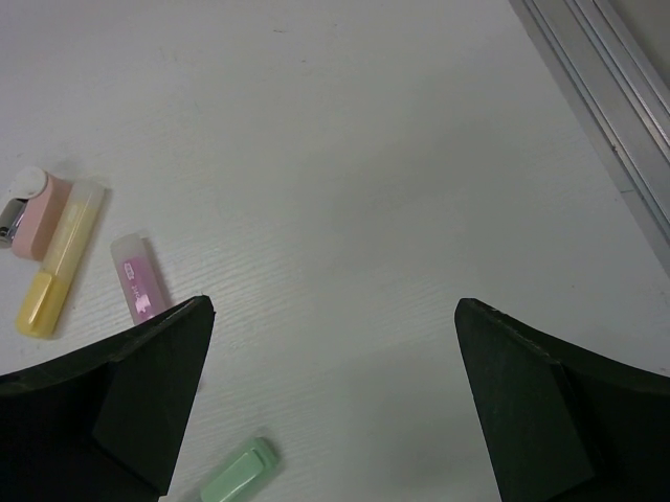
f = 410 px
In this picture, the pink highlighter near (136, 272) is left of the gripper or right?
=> left
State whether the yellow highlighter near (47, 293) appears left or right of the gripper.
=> left
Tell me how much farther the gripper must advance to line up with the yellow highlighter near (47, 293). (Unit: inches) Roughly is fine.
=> 3 inches
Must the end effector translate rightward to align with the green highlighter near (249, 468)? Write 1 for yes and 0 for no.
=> 0
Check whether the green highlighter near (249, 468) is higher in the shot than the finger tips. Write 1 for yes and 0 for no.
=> 0
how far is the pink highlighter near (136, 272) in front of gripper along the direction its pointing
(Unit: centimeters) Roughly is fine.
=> 9 centimeters
